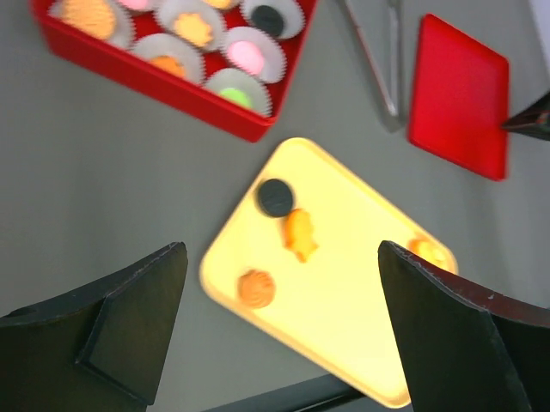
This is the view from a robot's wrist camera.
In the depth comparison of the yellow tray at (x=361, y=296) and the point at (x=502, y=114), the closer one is the yellow tray at (x=361, y=296).
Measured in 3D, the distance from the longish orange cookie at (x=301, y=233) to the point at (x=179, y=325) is 16.4 centimetres.
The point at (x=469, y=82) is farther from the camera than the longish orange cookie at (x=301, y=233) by 18.8 centimetres.
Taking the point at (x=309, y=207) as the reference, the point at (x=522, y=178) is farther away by 16.4 centimetres.
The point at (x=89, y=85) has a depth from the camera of 35.1 centimetres.
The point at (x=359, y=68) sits 49.2 centimetres from the camera.
